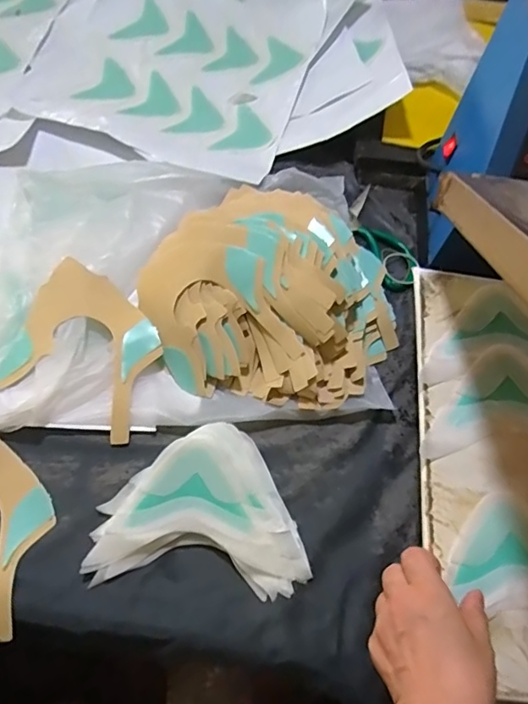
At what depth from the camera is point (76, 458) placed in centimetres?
55.3

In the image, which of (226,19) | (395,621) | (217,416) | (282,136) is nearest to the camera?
(395,621)

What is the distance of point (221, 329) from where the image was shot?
1.889ft

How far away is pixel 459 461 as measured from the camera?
45.3 centimetres

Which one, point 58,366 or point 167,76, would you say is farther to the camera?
point 167,76

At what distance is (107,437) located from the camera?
560mm

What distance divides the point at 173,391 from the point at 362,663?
0.342m

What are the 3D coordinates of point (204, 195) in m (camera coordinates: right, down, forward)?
(-0.080, -0.210, 0.678)

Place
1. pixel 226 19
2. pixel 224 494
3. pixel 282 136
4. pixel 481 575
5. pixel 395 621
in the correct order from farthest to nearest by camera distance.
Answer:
pixel 226 19 → pixel 282 136 → pixel 224 494 → pixel 481 575 → pixel 395 621

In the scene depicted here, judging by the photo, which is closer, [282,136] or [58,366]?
[58,366]

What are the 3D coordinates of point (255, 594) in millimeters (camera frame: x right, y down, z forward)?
(-9, 239, 498)

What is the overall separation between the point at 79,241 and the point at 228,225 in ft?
0.641

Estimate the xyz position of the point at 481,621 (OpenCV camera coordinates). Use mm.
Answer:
(156, 193, 363)

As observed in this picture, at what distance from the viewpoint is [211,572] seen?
510mm

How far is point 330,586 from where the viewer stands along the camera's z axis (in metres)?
0.504

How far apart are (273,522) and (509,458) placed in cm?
23.1

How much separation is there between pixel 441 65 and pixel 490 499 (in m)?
0.635

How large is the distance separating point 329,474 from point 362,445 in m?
0.050

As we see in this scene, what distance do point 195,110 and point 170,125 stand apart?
0.173 feet

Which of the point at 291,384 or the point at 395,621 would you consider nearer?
the point at 395,621

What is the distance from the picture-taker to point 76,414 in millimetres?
559

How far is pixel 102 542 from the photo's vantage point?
499mm

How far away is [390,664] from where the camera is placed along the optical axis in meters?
0.336
